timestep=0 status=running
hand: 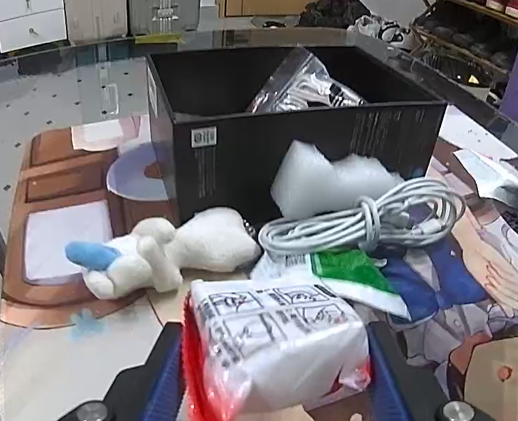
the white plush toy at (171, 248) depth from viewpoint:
20 centimetres
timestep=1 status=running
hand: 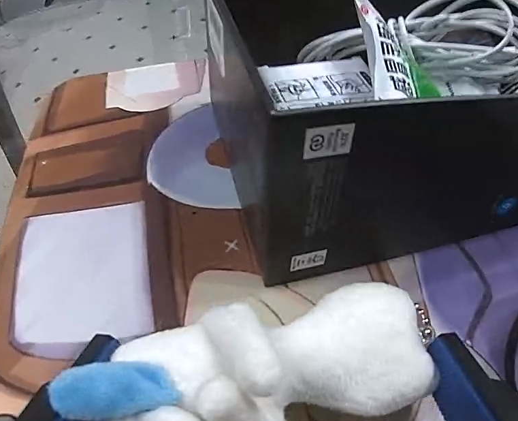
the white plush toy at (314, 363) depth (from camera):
10 centimetres
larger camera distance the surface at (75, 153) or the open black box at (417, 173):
the surface at (75, 153)
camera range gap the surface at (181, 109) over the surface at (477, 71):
5 centimetres
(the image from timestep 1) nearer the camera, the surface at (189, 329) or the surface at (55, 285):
the surface at (189, 329)
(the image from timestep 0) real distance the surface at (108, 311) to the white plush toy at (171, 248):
5 centimetres
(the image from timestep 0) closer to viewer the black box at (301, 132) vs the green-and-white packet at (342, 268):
the green-and-white packet
